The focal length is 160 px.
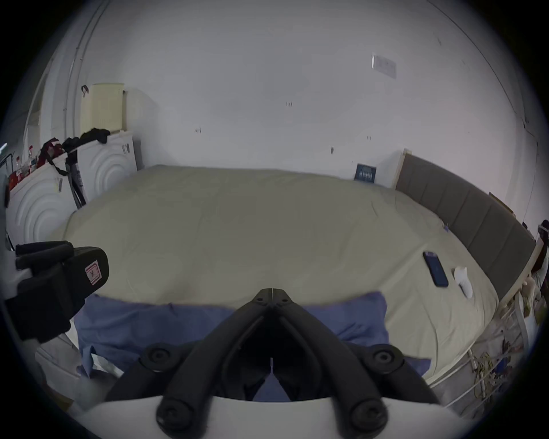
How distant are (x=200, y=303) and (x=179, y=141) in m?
1.247

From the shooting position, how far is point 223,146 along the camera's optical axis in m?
1.062

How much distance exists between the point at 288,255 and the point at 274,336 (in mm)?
313

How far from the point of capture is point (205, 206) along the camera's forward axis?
0.553 meters

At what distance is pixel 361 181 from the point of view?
3.603ft

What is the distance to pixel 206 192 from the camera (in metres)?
0.658

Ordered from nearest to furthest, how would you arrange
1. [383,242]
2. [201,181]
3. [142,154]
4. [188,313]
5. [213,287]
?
[188,313], [213,287], [383,242], [201,181], [142,154]

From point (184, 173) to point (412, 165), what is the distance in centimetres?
154.1

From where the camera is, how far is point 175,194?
24.40 inches

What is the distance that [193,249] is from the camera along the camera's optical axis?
0.371 metres

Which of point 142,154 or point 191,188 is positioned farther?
point 142,154

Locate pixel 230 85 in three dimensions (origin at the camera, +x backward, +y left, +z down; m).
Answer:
(-0.829, 0.300, -0.907)

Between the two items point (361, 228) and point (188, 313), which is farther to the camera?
point (361, 228)

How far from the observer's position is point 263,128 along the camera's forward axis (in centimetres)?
99.0

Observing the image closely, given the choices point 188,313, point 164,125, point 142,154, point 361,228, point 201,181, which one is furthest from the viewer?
point 142,154

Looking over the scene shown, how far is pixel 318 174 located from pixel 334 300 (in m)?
0.910

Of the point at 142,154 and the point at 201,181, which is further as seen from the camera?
the point at 142,154

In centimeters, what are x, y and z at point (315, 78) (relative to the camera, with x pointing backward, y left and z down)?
(-78.5, -27.3, -93.4)

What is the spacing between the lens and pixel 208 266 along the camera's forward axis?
333mm

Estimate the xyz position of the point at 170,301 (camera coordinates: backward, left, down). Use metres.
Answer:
(-0.245, 0.199, 0.156)

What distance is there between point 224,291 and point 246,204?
1.178 ft

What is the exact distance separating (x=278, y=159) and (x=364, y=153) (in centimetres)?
65.4

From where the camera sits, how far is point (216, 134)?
1.012 meters
